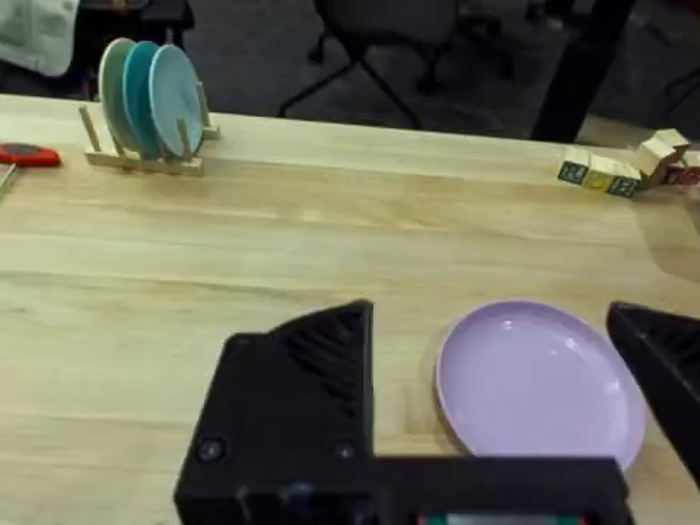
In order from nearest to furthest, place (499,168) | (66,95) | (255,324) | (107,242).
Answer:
1. (255,324)
2. (107,242)
3. (499,168)
4. (66,95)

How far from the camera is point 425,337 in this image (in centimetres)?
49.3

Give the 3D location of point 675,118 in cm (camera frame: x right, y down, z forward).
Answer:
(147.7, -65.0, 234.2)

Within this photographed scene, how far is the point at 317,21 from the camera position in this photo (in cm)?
278.6

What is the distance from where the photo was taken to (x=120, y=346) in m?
0.472

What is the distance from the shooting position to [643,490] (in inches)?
16.25

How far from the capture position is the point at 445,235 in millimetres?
578

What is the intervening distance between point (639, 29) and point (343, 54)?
168.0 centimetres

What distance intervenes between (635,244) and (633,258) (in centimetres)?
2.4

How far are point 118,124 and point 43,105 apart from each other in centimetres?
19.6

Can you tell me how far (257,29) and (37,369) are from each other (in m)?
2.569

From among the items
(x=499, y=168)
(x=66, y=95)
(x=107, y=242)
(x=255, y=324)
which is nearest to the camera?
(x=255, y=324)

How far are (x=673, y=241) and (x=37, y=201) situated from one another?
0.700 meters

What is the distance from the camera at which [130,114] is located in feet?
1.803

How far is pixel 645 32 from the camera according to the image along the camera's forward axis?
287.0cm

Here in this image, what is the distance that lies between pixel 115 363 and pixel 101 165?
26.3 cm

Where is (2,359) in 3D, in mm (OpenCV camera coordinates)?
(-290, 81, 458)

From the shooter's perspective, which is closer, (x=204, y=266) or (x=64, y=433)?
(x=64, y=433)

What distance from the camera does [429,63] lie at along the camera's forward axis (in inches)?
93.78

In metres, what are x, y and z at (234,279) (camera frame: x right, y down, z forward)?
(-0.113, 0.016, 0.524)

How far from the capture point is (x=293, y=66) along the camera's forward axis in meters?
2.492

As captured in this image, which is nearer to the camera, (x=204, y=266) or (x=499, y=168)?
(x=204, y=266)

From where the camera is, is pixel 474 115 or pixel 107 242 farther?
pixel 474 115
